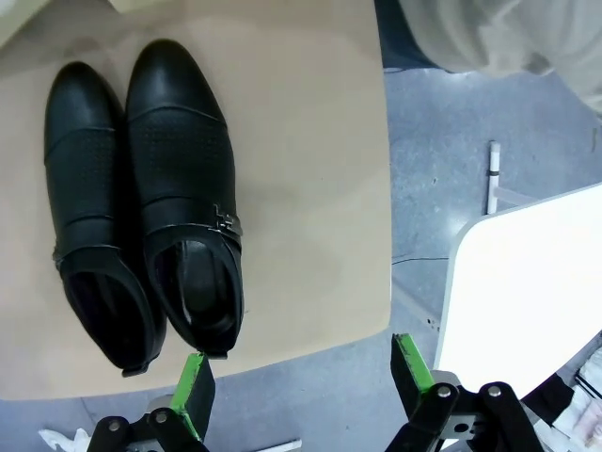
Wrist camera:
Point (295, 308) lies at roughly 0.387 m from the camera.
Point (146, 424) lies at roughly 0.088 m from the camera.
Point (578, 231) lies at roughly 0.551 m from the camera.
Point (488, 201) lies at roughly 1.540 m from the camera.
Point (89, 302) lies at roughly 0.228 m from the camera.
